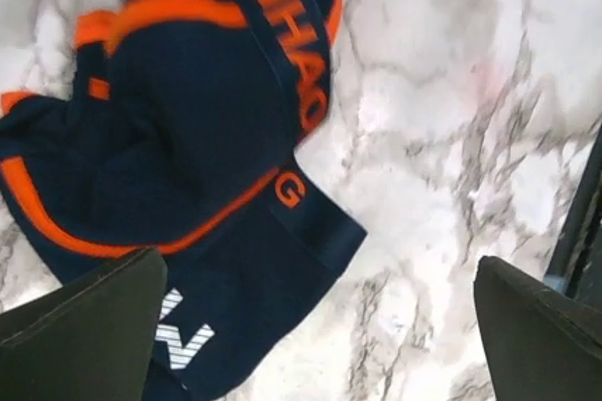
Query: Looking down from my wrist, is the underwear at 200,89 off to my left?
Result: yes
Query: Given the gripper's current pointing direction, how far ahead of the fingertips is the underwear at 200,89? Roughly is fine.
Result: approx. 0.10 m
